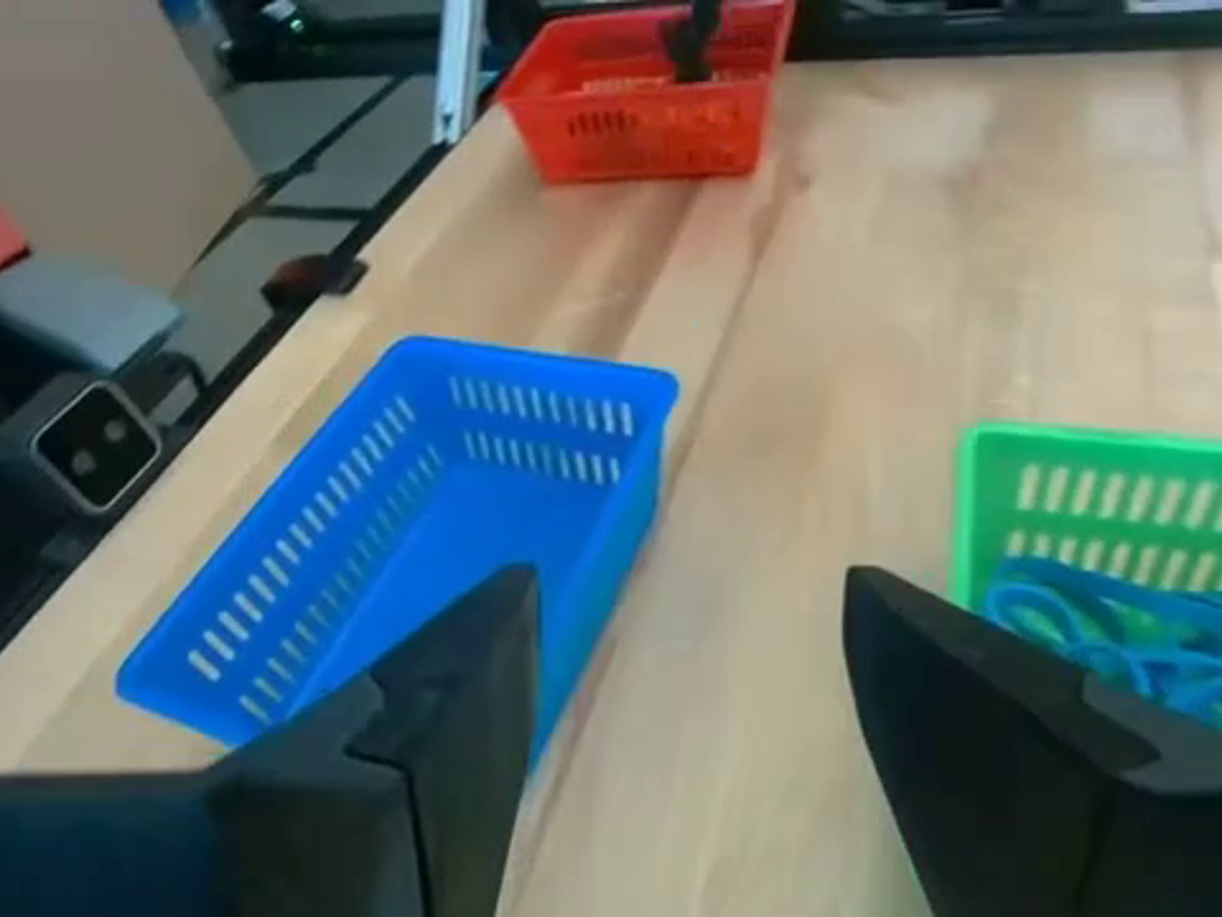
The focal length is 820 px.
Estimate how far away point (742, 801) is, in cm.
22.6
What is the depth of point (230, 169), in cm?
241.2
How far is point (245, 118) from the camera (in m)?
2.811
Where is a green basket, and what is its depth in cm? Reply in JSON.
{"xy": [1167, 510], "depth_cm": 22.5}
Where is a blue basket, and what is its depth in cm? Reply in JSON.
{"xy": [477, 467], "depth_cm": 32.6}
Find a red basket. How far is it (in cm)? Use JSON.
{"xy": [614, 123], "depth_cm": 44.5}
